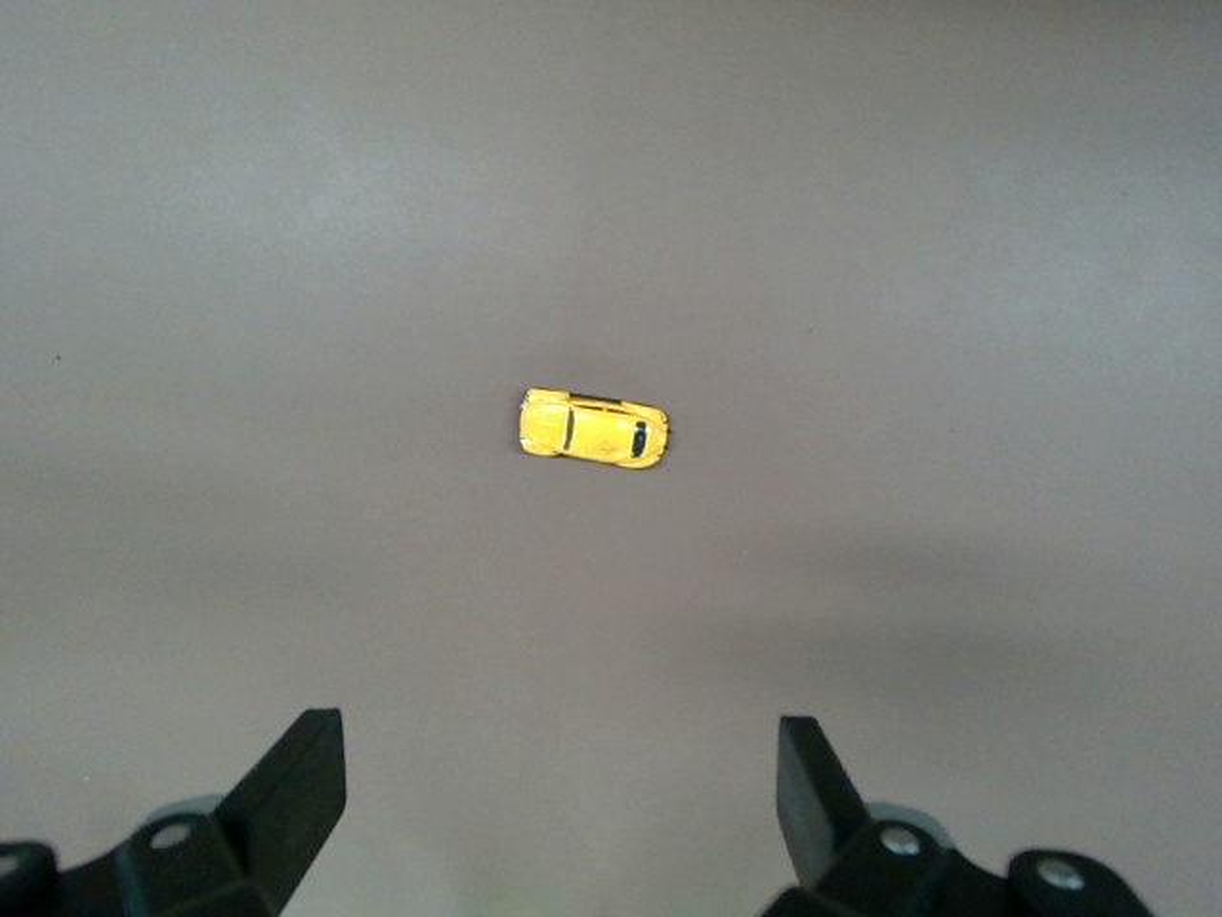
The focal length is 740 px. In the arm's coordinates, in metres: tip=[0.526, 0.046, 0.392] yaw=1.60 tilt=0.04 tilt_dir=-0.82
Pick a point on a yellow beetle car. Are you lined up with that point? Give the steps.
Yellow beetle car: pixel (569, 425)
Where the gripper would land: (613, 465)
Error right in the picture ≈ -0.029 m
Error up in the picture ≈ 0.033 m
Picture right, in the arm's axes = (cos(yaw), sin(yaw)) = (cos(1.60), sin(1.60)) = (-0.029, 1.000)
Picture up, in the arm's axes = (-sin(yaw), cos(yaw)) = (-1.000, -0.029)
Move = error right × picture right + error up × picture up = -0.029 × (-0.029, 1.000) + 0.033 × (-1.000, -0.029) = (-0.032, -0.030) m
Goal = tip + move = (0.526, 0.046) + (-0.032, -0.030) = (0.494, 0.016) m
Length of the move = √((-0.032)² + (-0.030)²) = 0.044 m
Lined up (within 0.02 m)? 0.044 ≥ 0.02, so no
